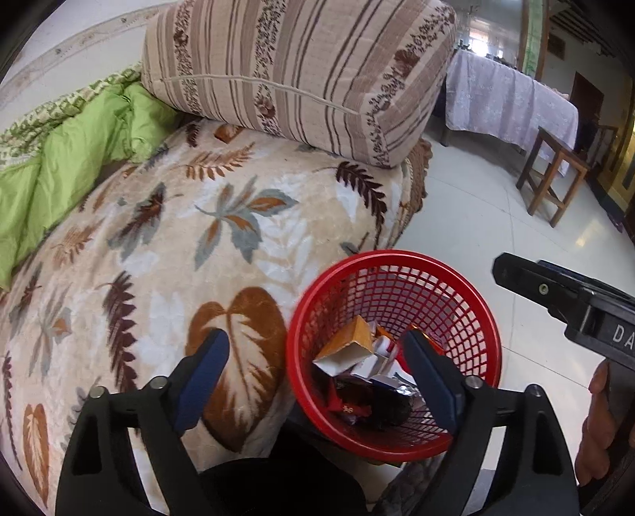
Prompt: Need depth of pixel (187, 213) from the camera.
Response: 0.318 m

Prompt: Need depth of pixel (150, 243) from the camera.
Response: 0.281 m

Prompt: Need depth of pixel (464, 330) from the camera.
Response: 0.236 m

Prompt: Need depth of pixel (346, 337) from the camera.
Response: 0.233 m

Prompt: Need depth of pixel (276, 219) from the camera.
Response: 0.301 m

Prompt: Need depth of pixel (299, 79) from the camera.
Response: 0.309 m

